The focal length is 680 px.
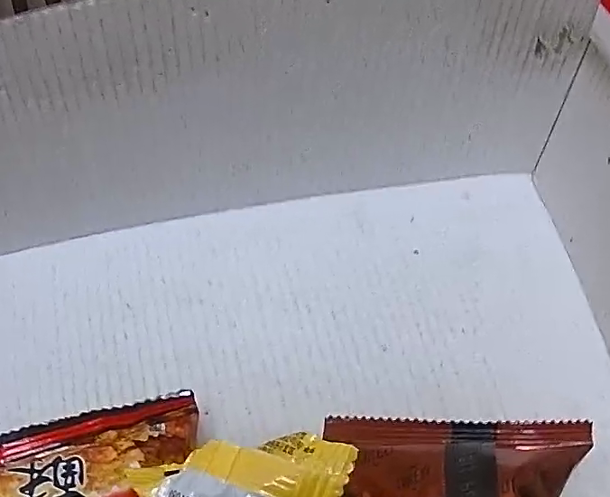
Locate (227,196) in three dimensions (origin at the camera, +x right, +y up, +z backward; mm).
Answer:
(-30, 21, -265)

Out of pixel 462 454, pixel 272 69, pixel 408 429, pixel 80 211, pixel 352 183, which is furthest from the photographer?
pixel 352 183

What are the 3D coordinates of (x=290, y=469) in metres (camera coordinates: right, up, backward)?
(-0.003, -0.046, -0.137)

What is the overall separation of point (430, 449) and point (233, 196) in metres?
0.129

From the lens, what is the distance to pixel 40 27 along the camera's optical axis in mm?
184

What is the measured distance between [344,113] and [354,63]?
2.3 cm

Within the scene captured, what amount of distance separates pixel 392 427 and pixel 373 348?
44mm

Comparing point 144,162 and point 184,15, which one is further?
point 144,162

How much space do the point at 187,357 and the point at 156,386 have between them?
0.015m

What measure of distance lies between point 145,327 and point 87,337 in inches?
0.86

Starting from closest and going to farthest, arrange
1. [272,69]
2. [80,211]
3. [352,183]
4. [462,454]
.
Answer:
[462,454] < [272,69] < [80,211] < [352,183]

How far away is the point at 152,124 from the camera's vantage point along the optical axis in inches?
8.89

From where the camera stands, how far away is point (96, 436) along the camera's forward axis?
0.593ft

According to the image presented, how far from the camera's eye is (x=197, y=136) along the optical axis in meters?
0.237

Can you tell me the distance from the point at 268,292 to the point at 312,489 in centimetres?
12.4

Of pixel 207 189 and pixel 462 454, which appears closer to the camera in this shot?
pixel 462 454

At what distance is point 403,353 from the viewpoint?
243 mm

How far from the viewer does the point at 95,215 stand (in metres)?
0.253

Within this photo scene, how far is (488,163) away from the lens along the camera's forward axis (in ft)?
0.938

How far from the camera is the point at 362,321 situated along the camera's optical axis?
249mm

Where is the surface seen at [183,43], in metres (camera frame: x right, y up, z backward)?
(-0.037, 0.065, -0.204)

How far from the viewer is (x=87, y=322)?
241mm
